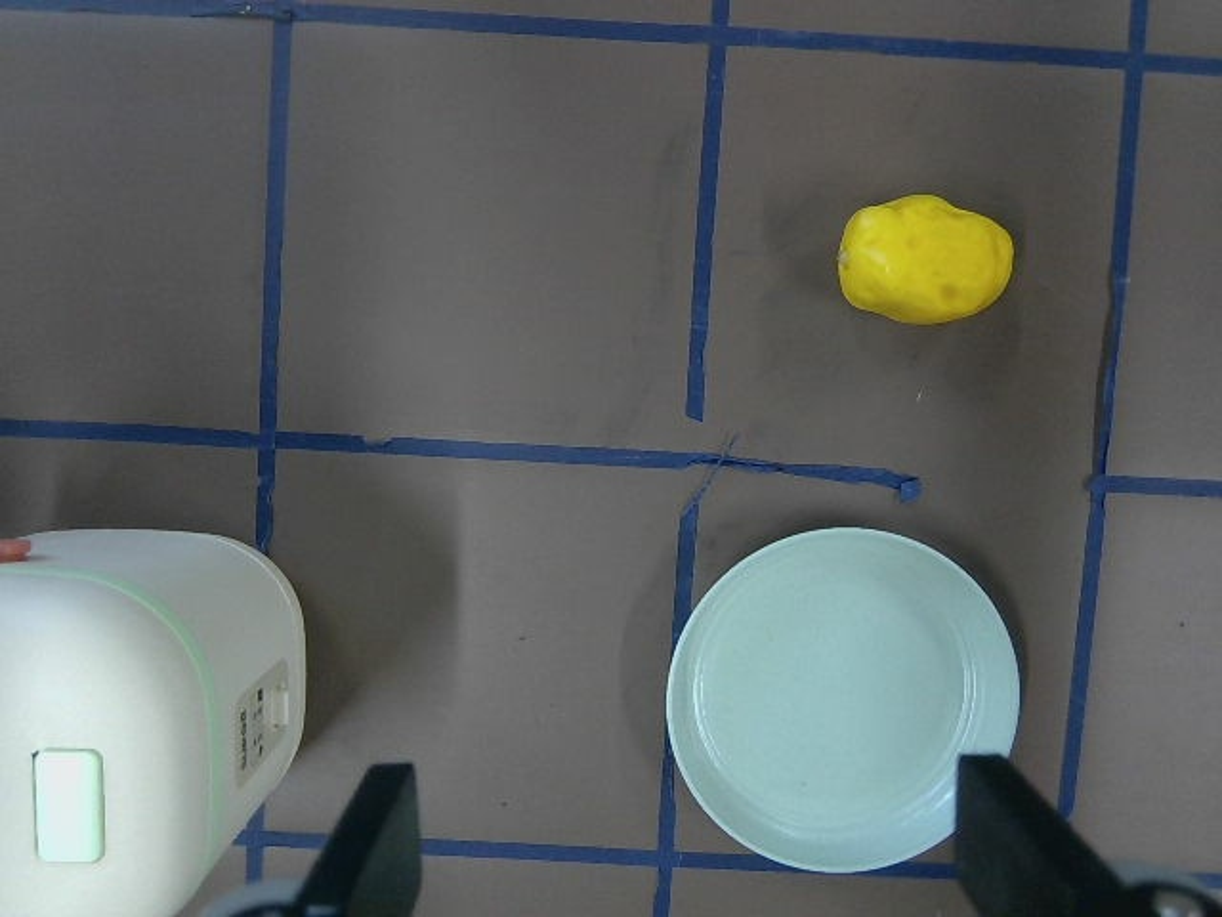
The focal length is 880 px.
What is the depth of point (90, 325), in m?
0.51
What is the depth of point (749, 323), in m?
0.51
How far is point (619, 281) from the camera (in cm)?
50.5
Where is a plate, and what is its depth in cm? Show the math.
Location: (846, 663)
Edge pixels: (737, 840), (940, 555)
Apparent span = √((940 − 737)² + (840 − 555)²) = 350 px
Real span ≈ 20.0 cm
Distance = focal length × real span / apparent span = 880 × 20.0 / 350 = 50.3 cm
